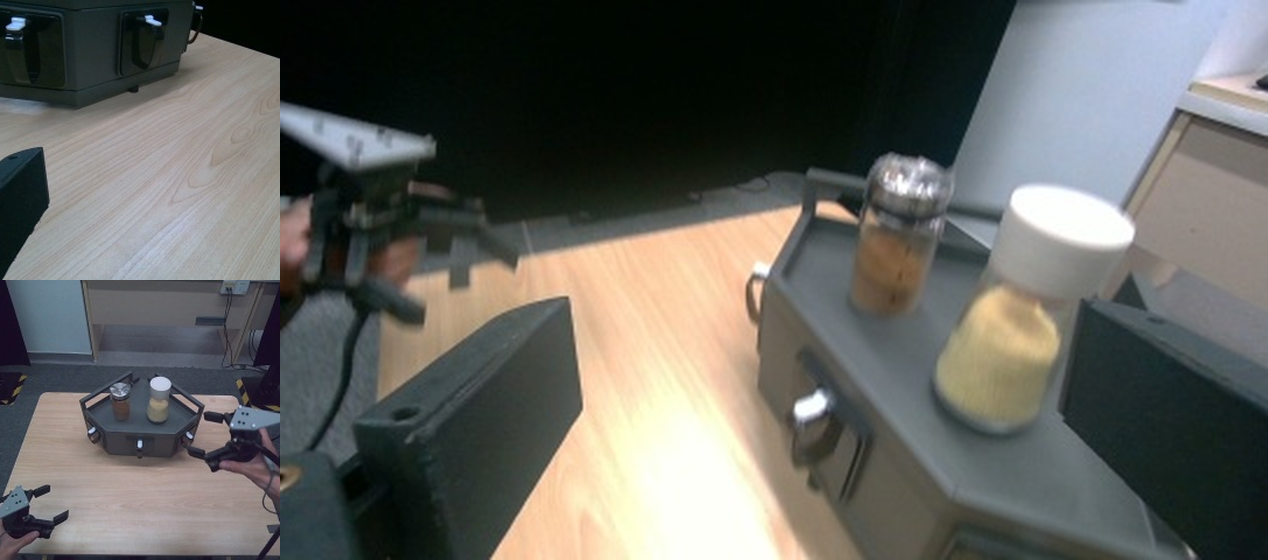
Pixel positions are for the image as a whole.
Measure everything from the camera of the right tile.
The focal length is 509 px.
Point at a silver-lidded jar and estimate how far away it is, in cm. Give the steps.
Pixel: (896, 232)
Edge pixels: (886, 313), (914, 157)
Span in pixels = √((914 - 886)² + (313 - 157)²) = 158 px
Actual span ≈ 13.5 cm
Distance = focal length × actual span / span in pixels = 509 × 13.5 / 158 = 43.5 cm
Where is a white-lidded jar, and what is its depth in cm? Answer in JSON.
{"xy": [1027, 311], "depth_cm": 31.7}
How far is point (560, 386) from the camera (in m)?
0.09
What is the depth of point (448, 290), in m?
0.58
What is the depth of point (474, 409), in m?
0.07
